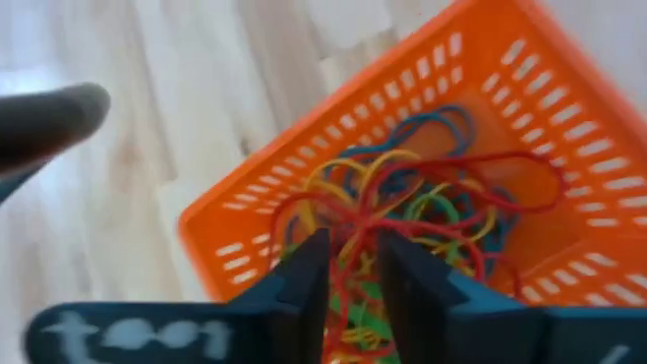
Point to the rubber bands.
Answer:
(425, 206)

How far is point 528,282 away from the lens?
0.14 meters

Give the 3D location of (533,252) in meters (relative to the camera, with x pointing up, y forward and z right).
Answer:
(-0.031, 0.143, 0.093)

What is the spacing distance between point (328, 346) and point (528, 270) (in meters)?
0.10

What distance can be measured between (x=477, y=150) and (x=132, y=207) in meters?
0.21

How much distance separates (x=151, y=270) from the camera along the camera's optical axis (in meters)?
0.21

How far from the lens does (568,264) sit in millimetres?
140

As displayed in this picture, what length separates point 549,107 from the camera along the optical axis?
0.12m

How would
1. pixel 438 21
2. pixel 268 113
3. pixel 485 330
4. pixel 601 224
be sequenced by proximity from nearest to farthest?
1. pixel 485 330
2. pixel 438 21
3. pixel 601 224
4. pixel 268 113

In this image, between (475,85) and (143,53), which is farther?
(143,53)

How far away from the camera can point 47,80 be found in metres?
0.25

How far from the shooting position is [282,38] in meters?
0.19

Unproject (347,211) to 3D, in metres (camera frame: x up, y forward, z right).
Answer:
(-0.014, 0.148, 0.011)

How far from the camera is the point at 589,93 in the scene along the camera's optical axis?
0.10m

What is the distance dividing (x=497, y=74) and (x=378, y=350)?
0.13 metres

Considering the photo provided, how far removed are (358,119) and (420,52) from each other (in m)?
0.04

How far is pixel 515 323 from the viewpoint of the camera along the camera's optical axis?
0.137 feet

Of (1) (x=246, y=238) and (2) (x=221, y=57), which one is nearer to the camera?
(1) (x=246, y=238)
